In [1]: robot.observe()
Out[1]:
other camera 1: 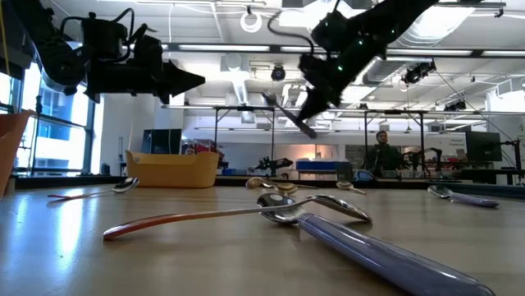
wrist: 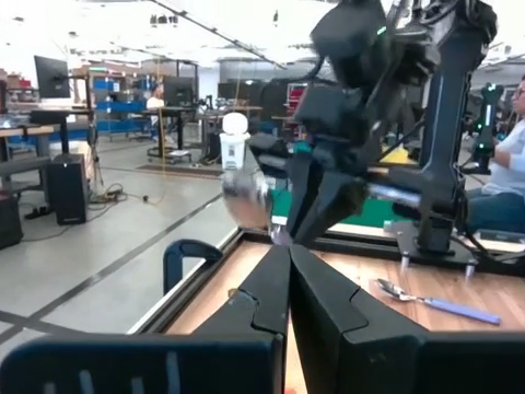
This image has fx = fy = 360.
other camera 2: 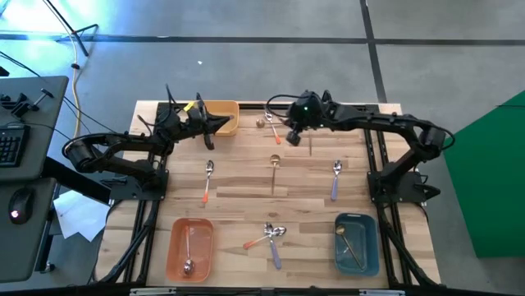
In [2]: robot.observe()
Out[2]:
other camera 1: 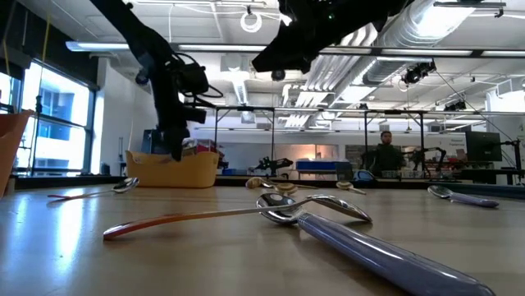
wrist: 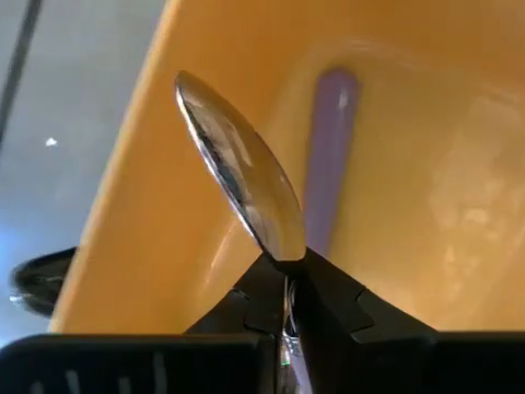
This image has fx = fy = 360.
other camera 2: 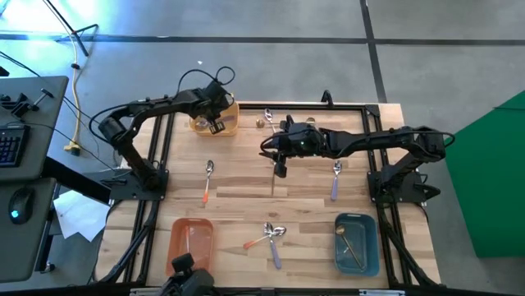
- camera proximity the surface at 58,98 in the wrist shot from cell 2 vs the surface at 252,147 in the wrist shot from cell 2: the surface at 252,147 in the wrist shot from cell 2
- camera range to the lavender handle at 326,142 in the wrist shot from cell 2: 0.15 m
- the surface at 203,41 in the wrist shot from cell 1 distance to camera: 5.06 m
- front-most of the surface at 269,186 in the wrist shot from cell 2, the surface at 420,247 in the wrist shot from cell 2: the surface at 269,186 in the wrist shot from cell 2
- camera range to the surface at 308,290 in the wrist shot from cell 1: 0.08 m
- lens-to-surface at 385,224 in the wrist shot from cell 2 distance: 0.15 m
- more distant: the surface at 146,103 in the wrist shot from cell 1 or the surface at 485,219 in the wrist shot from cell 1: the surface at 146,103 in the wrist shot from cell 1
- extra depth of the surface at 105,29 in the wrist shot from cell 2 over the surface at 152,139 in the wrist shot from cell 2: 0.09 m
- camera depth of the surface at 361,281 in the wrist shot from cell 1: 0.58 m
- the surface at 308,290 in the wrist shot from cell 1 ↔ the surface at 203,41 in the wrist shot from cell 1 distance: 5.53 m
